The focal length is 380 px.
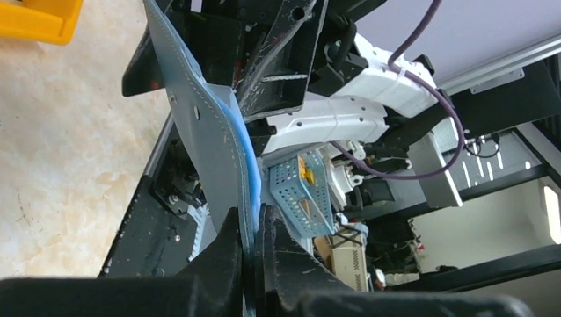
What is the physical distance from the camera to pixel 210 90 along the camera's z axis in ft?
0.479

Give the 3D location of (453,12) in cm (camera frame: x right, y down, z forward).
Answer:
(32.8, -27.9, 74.7)

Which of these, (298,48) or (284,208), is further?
(284,208)

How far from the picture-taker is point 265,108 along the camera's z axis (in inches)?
10.01

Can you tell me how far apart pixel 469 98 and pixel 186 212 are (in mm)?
744

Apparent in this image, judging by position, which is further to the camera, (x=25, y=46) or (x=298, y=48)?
(x=25, y=46)

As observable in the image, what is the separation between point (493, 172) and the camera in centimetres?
442.7

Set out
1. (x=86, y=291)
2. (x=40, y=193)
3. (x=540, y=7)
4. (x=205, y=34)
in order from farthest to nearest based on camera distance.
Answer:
(x=540, y=7) > (x=40, y=193) > (x=205, y=34) > (x=86, y=291)

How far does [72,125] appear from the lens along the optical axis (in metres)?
0.396

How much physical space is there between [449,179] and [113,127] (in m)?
0.858

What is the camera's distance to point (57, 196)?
0.344 m

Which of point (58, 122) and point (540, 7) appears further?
point (540, 7)

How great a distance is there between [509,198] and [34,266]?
4.955m

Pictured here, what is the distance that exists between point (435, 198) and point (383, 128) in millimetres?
635

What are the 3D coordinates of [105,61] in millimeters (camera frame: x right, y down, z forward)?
(-234, -129, 493)

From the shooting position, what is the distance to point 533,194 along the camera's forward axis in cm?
435.7

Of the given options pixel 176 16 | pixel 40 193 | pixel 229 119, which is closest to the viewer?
pixel 229 119

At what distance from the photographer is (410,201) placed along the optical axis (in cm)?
431.4

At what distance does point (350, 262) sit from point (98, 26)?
277.4cm

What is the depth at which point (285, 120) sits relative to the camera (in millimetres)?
521

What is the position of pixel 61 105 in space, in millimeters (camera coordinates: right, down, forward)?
(-234, -56, 389)

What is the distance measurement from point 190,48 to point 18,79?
20.2 cm

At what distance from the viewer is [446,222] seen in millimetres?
4454
